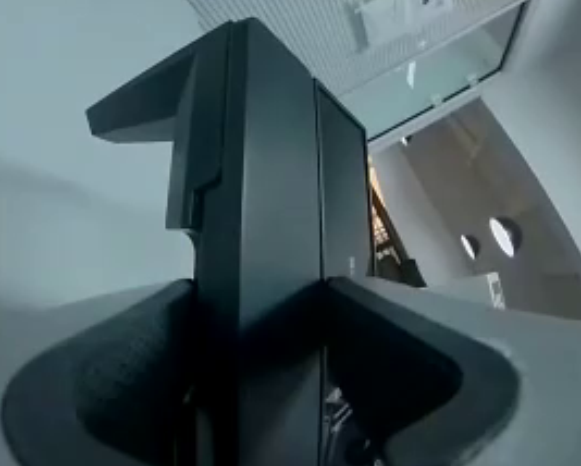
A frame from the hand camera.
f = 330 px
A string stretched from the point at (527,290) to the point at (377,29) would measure 674.3 cm.
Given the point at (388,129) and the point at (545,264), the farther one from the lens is the point at (545,264).
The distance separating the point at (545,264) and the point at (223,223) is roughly 761.9 cm.
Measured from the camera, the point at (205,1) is 78.0 cm away.
